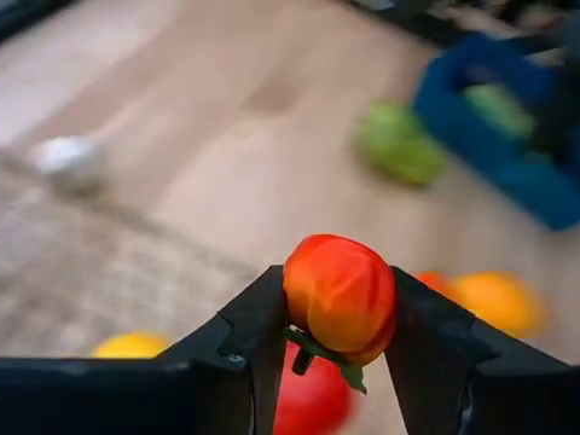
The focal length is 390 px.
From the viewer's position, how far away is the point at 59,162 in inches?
12.06

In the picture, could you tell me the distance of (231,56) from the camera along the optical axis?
49.1 centimetres

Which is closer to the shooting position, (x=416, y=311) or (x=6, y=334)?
(x=416, y=311)

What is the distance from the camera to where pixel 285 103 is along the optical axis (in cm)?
46.7

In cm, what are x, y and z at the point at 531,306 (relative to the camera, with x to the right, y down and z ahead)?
(20.3, 7.5, 32.2)

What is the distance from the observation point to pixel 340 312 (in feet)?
0.277

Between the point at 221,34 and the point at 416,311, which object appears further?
the point at 221,34

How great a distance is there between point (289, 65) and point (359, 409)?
0.407 m

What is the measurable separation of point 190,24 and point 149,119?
180 millimetres

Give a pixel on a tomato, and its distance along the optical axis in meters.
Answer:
(342,296), 0.085 meters

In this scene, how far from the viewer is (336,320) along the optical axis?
85 mm

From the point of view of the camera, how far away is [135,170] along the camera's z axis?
36.7 centimetres

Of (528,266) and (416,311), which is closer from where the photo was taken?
(416,311)

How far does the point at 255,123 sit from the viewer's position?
43.7 cm

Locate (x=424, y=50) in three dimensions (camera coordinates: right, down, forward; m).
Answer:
(0.212, -0.263, 0.611)

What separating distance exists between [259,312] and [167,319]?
9.73 inches

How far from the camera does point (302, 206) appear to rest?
390mm

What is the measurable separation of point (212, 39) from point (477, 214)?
38.9 cm
